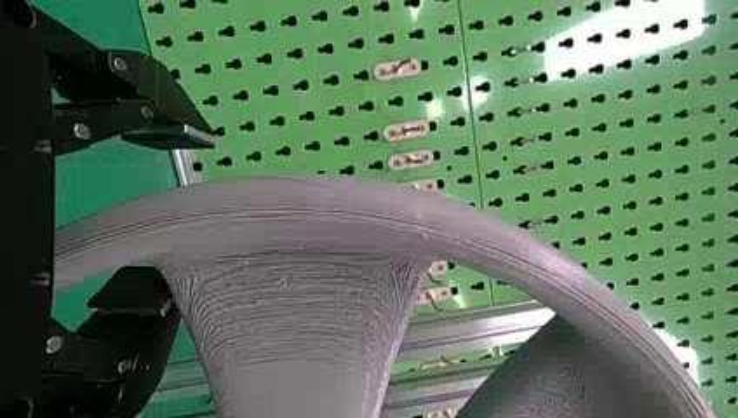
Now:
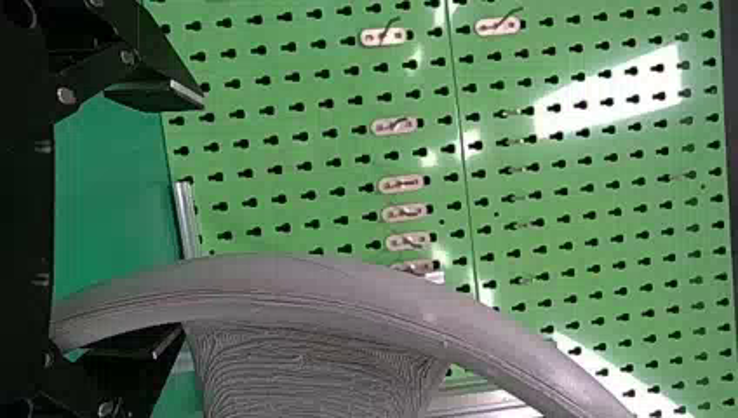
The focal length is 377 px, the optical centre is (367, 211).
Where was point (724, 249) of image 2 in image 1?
out of view
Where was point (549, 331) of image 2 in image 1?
hidden
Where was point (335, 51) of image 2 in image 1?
out of view
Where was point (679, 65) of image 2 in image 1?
out of view
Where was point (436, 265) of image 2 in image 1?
hidden
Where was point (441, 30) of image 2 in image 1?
out of view
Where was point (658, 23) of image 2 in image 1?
out of view
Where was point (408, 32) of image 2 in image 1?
out of view
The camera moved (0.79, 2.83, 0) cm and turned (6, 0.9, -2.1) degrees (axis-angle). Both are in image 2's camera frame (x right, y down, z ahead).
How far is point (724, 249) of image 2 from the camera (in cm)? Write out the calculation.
Match in image 1: out of view, so can't triangulate
Estimated depth: about 70.6 cm
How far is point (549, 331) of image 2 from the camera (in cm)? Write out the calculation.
Match in image 1: hidden, so can't triangulate
Estimated depth: about 69.3 cm
